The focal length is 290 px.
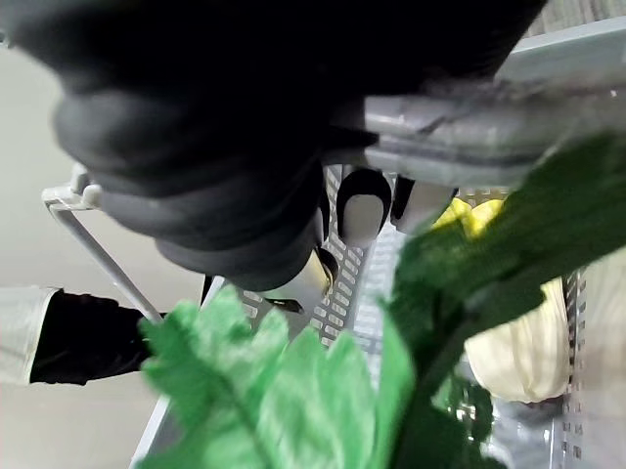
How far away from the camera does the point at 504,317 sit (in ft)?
0.332

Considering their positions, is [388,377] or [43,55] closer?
[43,55]

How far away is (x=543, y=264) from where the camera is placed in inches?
3.46

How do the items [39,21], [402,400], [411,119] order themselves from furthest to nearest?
[402,400], [411,119], [39,21]

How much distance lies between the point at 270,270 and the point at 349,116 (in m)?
0.043

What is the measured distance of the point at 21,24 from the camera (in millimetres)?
36

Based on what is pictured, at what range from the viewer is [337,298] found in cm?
34.6

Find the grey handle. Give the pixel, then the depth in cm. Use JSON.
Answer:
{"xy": [460, 132], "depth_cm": 5.8}

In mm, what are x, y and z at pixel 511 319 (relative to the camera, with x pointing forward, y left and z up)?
(103, -72, -25)

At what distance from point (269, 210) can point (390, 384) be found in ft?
0.235

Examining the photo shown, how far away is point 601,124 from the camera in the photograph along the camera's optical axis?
0.055 meters

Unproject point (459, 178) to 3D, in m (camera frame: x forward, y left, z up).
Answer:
(0.065, -0.034, 0.015)

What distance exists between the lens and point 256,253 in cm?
7.5

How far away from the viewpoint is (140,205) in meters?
0.061

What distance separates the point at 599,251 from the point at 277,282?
9.2 centimetres

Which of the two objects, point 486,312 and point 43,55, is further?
point 486,312

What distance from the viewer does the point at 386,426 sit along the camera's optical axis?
97 mm

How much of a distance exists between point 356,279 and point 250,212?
12.43 inches
